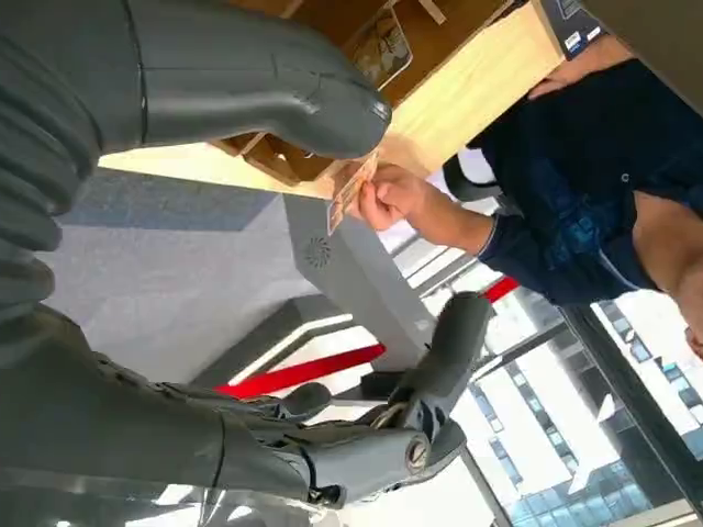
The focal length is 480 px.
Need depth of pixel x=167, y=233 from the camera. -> about 1.858 m
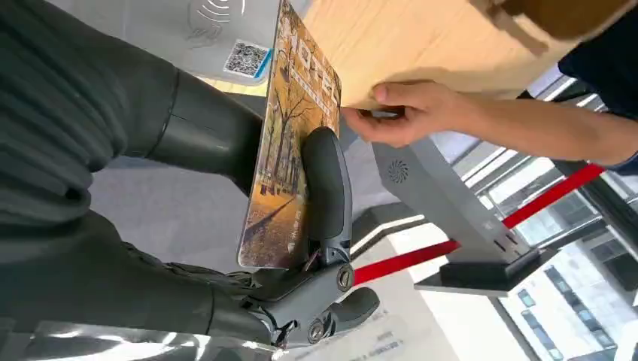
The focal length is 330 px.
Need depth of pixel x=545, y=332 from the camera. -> about 3.076 m
